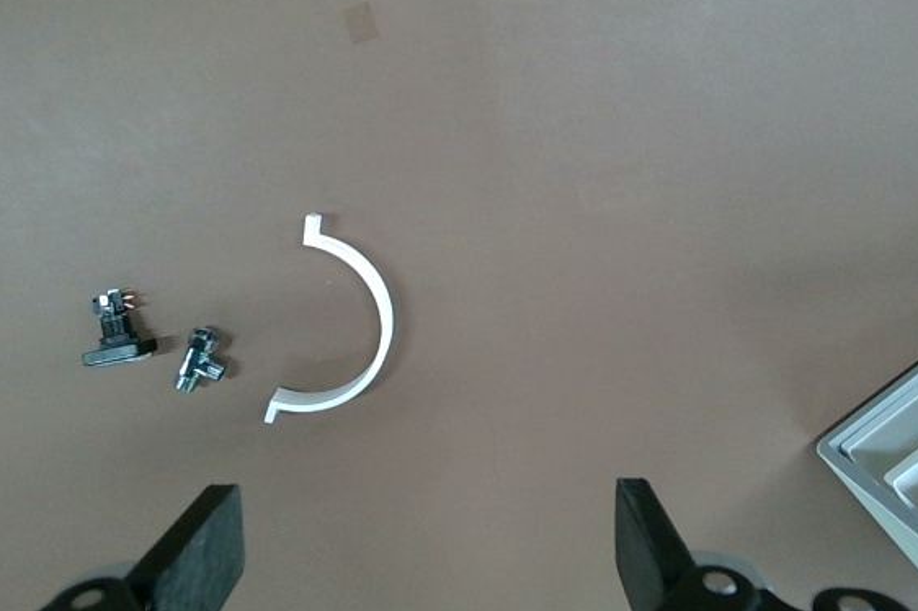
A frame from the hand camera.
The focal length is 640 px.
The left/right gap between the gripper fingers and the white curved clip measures 6.1 inches to the left.
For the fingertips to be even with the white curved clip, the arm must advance 15.9 inches.
